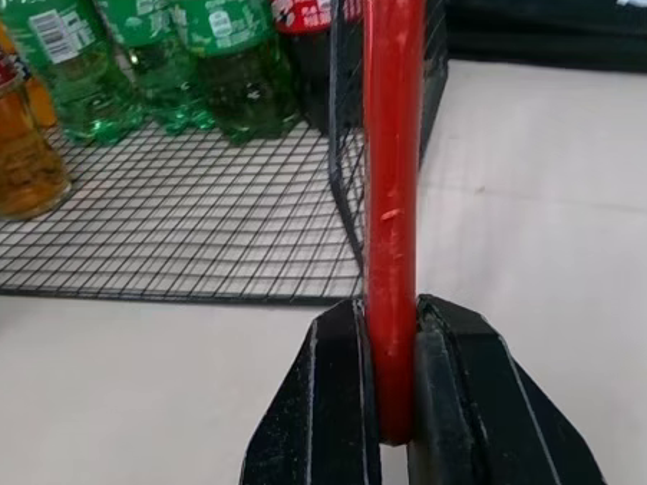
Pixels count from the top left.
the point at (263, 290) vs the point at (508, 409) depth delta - 175 mm.
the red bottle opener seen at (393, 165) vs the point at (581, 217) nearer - The red bottle opener seen at (393, 165).
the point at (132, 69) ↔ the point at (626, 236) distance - 307 mm.
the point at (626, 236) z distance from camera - 233 mm.
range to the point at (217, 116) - 355 mm.
